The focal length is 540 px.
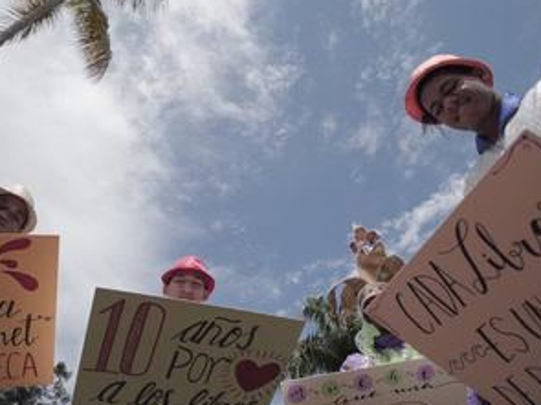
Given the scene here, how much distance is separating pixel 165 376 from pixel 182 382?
3.4 inches

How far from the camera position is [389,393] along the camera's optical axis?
262 centimetres

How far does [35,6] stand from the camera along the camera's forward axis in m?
8.52

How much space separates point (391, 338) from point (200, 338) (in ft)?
5.24

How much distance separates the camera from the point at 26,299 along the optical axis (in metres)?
2.26

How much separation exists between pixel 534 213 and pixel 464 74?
115cm

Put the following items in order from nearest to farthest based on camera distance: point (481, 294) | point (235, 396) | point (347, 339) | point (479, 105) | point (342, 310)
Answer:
point (481, 294) < point (479, 105) < point (235, 396) < point (342, 310) < point (347, 339)

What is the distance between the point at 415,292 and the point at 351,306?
3078mm

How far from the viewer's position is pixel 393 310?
5.61 ft

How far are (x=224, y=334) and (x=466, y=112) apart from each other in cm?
135

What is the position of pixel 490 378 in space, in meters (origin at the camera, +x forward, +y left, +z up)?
(1.62, -0.64, -0.52)

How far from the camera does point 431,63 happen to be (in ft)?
7.75

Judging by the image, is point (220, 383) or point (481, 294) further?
point (220, 383)

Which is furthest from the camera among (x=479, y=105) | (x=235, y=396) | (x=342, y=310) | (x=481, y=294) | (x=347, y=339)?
(x=347, y=339)

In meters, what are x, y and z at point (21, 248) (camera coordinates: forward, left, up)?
(2.21, 1.05, -0.19)

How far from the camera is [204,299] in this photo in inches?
141

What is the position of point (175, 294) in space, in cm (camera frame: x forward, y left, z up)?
(354, 64, -61)

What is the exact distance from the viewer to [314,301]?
15.8 meters

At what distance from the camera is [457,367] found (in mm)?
1668

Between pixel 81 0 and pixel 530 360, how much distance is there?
944 centimetres

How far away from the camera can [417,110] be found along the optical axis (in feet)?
8.45

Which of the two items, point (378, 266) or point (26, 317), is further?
point (378, 266)

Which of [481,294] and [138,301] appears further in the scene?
[138,301]
